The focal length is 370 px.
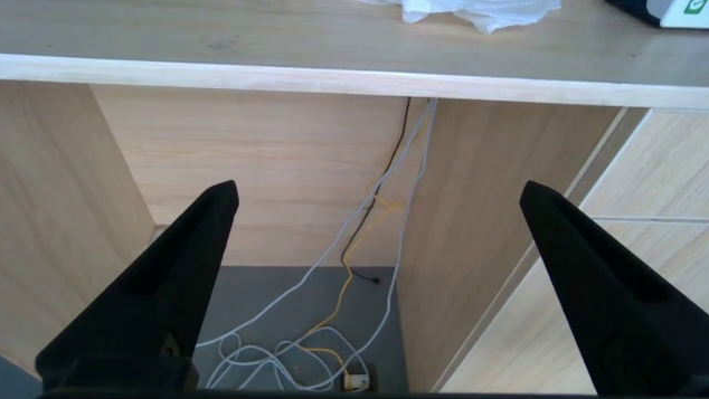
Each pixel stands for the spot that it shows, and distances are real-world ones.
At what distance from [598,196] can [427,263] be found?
1.849 ft

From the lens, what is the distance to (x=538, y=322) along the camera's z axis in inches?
21.35

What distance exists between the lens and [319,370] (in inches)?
42.07

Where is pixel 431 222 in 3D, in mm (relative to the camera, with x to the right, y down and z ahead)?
(176, 55, 857)

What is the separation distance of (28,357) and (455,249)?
81.4 cm

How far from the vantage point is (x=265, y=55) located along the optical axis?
245mm

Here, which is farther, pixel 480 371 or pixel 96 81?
pixel 480 371

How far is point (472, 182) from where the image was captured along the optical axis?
0.639 metres

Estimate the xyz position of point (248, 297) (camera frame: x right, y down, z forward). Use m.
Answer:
(-0.343, 0.321, 1.201)

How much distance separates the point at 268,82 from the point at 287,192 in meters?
0.830

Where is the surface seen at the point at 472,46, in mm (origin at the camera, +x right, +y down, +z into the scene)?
(94, -121, 297)

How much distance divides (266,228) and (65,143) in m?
0.547

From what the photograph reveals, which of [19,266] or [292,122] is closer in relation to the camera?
[19,266]

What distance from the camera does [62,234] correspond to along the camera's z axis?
2.456 ft

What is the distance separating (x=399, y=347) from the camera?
1118mm

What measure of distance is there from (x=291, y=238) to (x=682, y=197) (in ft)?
3.228

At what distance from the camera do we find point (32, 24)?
270 millimetres

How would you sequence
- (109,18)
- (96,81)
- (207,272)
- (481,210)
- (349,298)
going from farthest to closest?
(349,298)
(481,210)
(109,18)
(96,81)
(207,272)

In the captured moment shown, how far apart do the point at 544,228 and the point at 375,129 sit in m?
0.805

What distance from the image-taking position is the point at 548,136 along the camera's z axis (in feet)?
1.392

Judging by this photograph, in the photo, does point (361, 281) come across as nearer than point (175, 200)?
No

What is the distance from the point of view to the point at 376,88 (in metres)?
0.242

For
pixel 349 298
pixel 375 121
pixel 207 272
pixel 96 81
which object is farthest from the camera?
pixel 349 298
